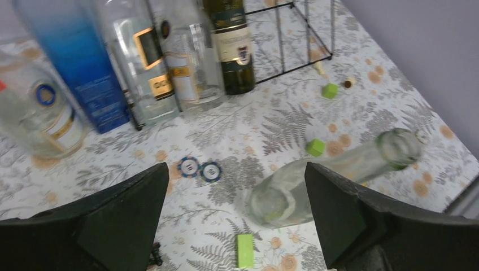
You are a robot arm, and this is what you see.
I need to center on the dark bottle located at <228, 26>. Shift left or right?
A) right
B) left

B

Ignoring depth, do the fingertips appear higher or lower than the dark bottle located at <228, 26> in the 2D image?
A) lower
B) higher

A

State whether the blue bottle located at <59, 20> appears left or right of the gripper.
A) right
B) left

B

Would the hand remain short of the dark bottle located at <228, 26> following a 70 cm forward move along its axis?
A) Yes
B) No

B

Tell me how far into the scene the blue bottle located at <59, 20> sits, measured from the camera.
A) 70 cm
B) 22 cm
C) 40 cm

B

